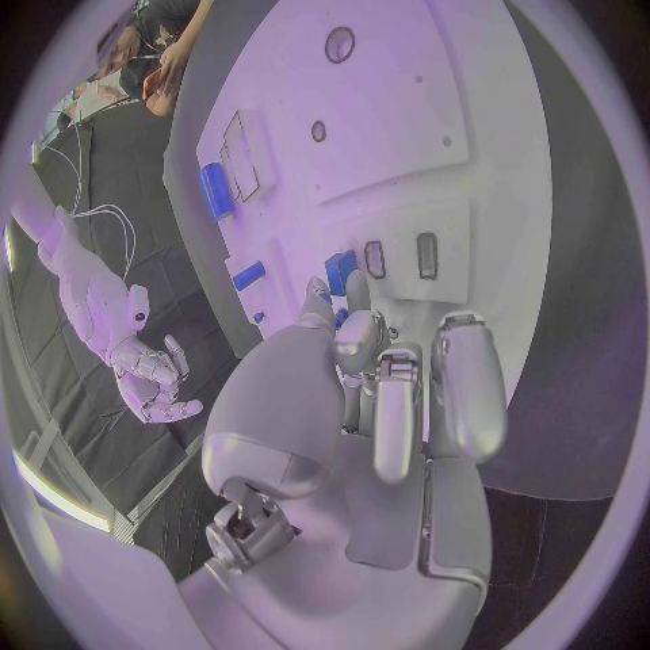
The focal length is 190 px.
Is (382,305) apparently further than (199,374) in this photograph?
No

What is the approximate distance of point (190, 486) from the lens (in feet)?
2.410

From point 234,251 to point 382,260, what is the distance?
24.5cm

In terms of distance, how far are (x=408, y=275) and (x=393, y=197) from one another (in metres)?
0.042

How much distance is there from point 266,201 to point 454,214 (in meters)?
0.174

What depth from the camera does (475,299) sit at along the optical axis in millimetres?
97

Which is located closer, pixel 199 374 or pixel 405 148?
pixel 405 148

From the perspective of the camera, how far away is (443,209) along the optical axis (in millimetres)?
82

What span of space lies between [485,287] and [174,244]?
1.203 metres

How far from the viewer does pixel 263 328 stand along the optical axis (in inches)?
11.65

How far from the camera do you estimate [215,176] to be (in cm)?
18.1

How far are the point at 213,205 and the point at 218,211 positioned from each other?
0.035 feet

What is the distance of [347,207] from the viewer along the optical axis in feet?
0.410

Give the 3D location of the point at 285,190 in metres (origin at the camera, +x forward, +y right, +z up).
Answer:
(0.151, -0.041, 0.103)

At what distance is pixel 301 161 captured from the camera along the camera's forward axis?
124 mm

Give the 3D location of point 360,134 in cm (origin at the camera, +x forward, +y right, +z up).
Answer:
(8.8, 2.0, 9.4)

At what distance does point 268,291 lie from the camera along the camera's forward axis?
229 mm

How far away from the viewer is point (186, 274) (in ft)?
2.787

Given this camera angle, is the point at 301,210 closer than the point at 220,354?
Yes

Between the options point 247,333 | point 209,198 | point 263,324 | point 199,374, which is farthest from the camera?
point 199,374

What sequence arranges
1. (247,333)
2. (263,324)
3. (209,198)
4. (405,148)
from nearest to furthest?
(405,148), (209,198), (263,324), (247,333)

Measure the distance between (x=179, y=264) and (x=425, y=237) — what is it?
45.66 inches

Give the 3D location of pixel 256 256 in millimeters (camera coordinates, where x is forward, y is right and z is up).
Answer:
(210, -88, 70)
